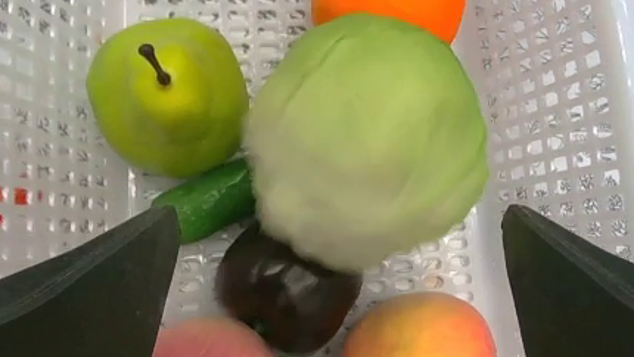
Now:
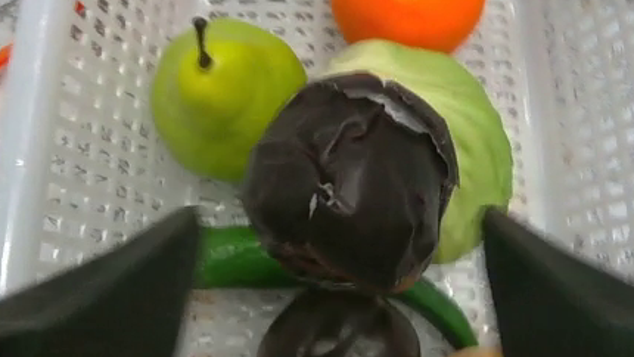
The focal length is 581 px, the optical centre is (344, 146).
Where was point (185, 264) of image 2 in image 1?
on the gripper
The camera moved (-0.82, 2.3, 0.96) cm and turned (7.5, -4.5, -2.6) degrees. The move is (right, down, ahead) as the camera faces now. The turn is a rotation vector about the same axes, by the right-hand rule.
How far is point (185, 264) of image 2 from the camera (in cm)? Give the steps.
In image 1: it moves with the camera, so can't triangulate
Depth ≈ 13.3 cm
